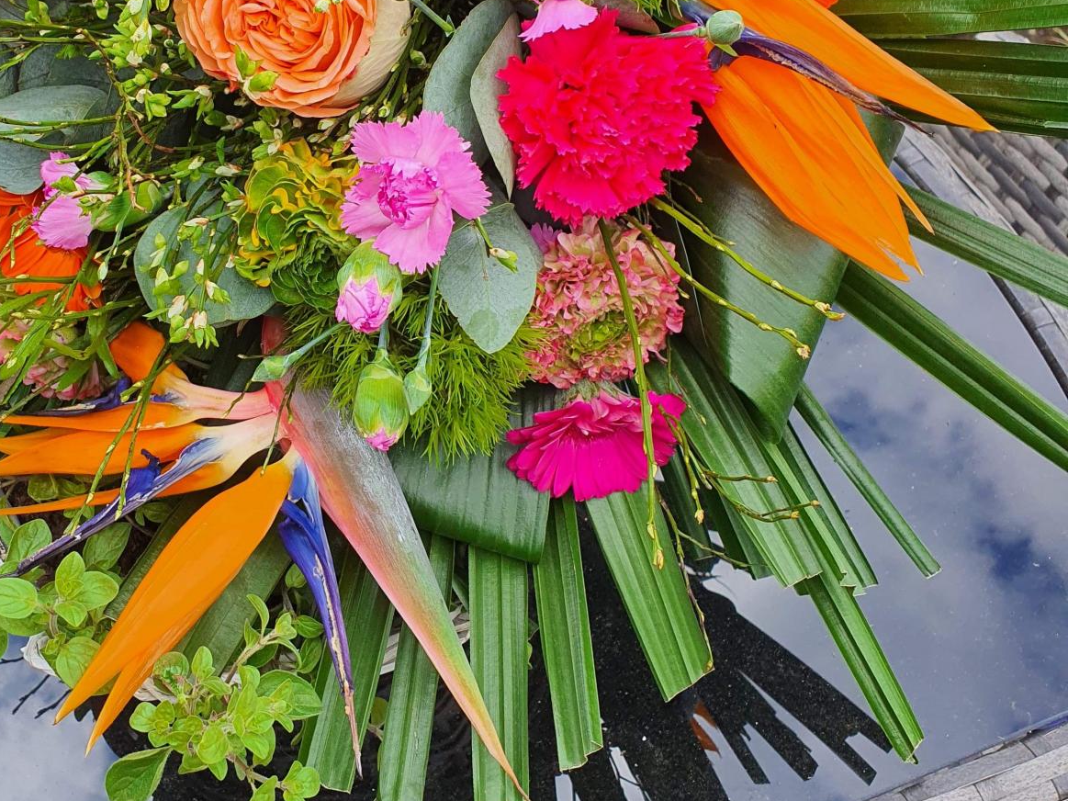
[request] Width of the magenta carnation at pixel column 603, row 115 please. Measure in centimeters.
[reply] 6.6
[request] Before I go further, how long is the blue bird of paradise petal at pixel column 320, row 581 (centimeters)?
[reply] 10.3
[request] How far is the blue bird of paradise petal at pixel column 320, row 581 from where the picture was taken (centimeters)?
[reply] 50.8
